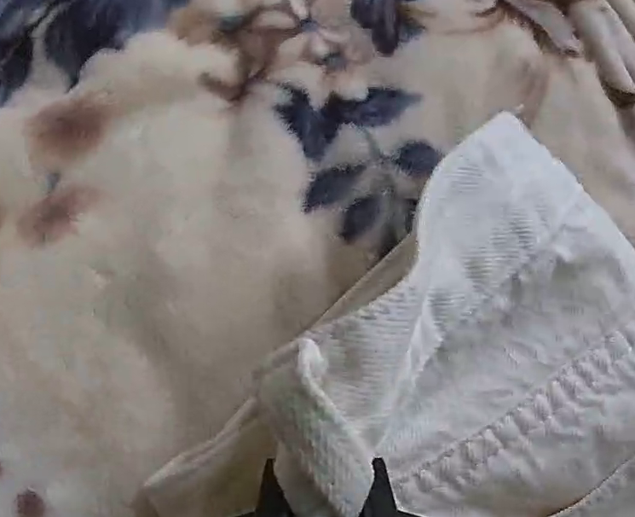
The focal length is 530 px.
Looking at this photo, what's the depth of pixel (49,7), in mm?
About 159 millimetres.
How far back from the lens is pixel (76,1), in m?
About 0.162 metres.
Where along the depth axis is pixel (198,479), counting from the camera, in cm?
About 12.1 centimetres.
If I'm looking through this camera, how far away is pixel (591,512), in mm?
About 129 millimetres.
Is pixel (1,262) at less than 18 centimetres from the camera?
Yep.
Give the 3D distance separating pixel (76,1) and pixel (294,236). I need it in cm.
About 12.1 centimetres.
